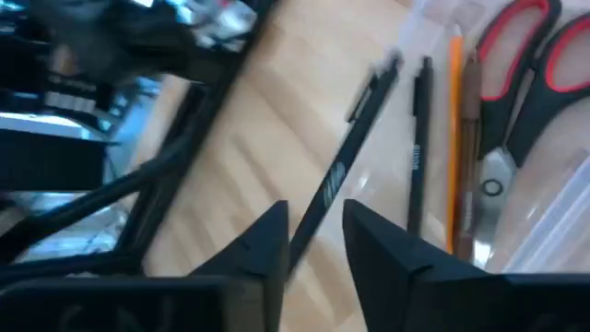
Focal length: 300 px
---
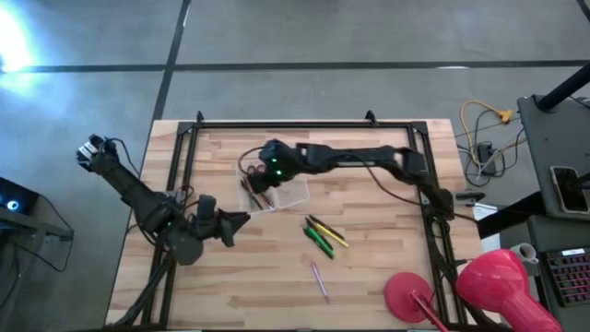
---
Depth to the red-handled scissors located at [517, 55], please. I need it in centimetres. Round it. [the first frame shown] roughly 18 cm
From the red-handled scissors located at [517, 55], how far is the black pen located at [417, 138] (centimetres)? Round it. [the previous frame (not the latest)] roughly 8 cm
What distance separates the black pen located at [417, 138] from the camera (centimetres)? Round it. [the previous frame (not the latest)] roughly 22 cm
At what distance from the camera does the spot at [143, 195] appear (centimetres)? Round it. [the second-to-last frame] roughly 48 cm
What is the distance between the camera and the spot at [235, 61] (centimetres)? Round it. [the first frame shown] roughly 36 cm
